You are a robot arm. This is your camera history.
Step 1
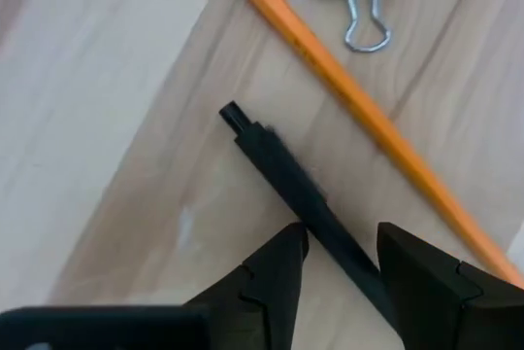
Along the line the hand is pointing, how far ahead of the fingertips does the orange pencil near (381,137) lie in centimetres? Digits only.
0.6

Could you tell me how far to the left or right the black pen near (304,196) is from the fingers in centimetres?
1.1 to the left

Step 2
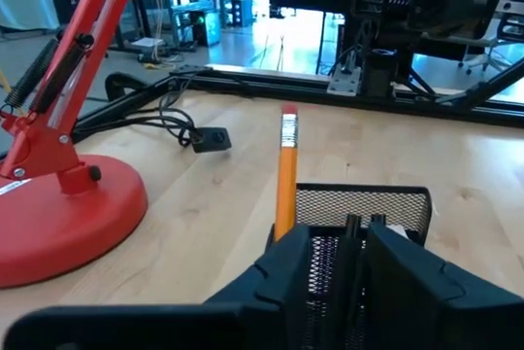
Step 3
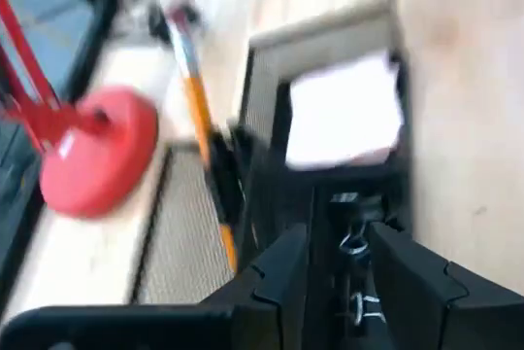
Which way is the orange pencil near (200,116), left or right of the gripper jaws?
left

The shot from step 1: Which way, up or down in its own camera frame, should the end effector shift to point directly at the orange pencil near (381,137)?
up

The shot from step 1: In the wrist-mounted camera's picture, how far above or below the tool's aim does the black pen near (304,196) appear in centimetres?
1.5 up

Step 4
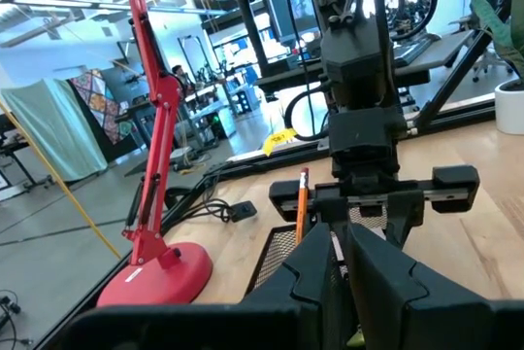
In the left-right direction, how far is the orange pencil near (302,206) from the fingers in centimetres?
1.4 to the left

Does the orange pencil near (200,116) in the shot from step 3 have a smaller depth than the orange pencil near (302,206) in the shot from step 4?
yep

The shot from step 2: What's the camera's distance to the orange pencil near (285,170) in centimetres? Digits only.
15.0

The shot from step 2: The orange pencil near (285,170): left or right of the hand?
left

